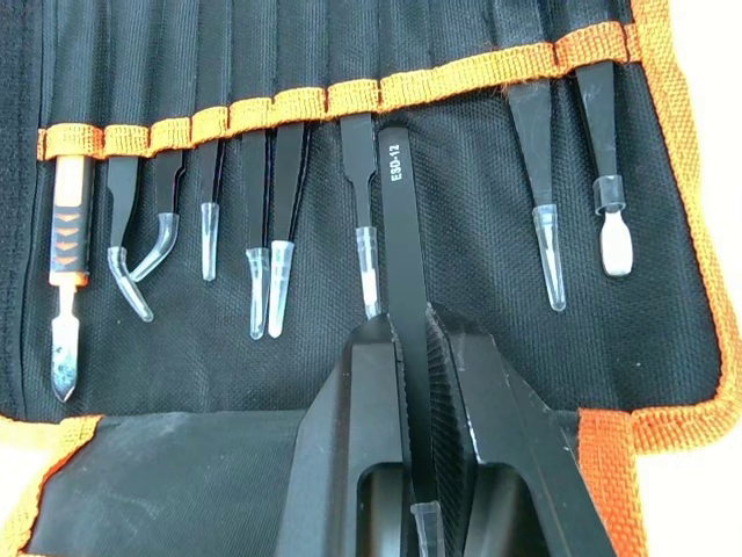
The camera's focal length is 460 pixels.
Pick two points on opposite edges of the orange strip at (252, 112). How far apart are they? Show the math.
Real span ≈ 18.1 cm
Edges: (38, 152), (634, 41)
Span in the image = √((634 − 38)² + (152 − 41)²) = 606 px
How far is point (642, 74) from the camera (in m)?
0.112
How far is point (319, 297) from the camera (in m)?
0.125
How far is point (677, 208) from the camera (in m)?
0.103
